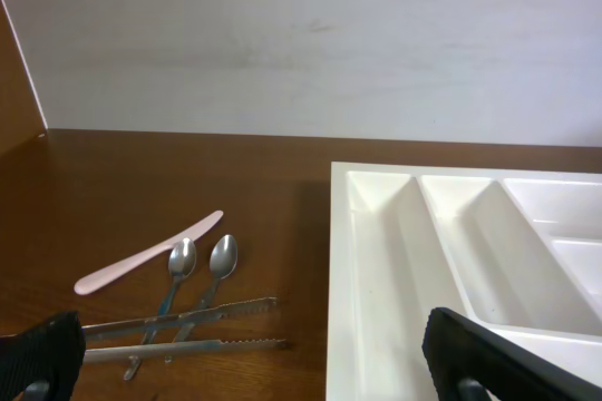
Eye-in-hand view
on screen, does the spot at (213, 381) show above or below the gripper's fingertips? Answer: below
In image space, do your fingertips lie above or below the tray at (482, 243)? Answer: below
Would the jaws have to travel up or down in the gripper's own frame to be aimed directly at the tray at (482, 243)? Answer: down
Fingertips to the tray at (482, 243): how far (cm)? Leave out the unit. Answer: 36.7
